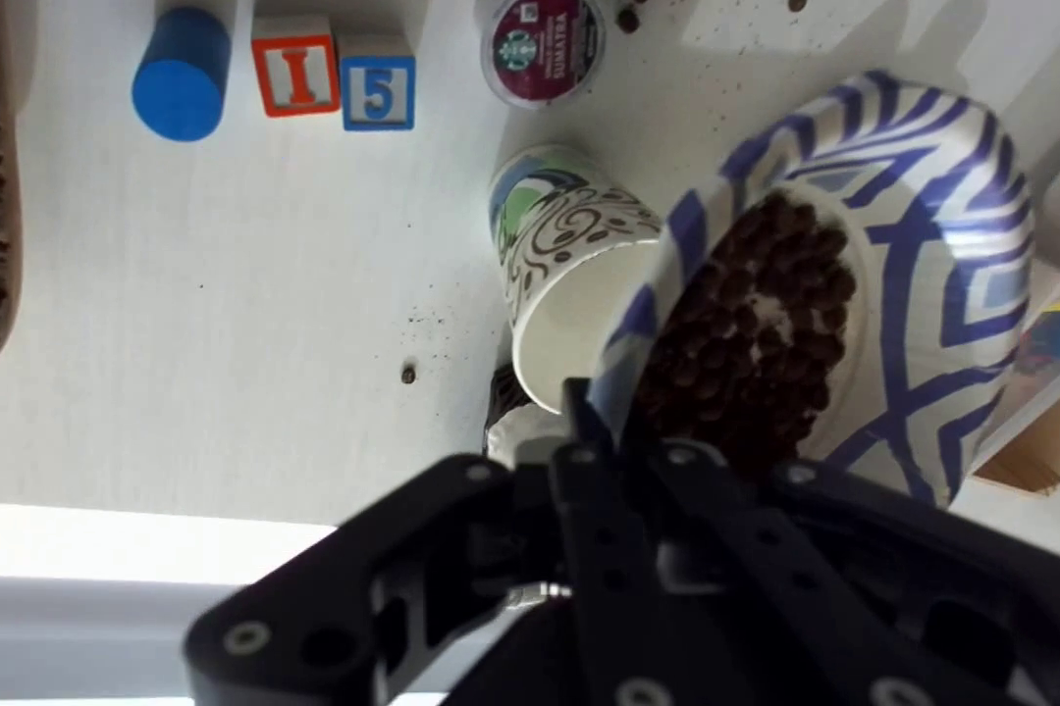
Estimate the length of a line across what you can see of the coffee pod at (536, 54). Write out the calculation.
Actual span ≈ 4.7 cm
Endpoints: (481, 54), (603, 54)
Span in pixels = 603 - 481 = 122 px
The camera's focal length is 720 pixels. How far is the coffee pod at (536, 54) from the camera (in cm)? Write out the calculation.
Depth = focal length × actual span / span in pixels = 720 × 4.7 / 122 = 27.7 cm
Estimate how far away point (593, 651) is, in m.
0.074
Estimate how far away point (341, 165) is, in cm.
33.4
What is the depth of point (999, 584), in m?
0.095
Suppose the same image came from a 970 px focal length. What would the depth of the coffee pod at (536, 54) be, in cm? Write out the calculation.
Depth = focal length × actual span / span in pixels = 970 × 4.7 / 122 = 37.4 cm
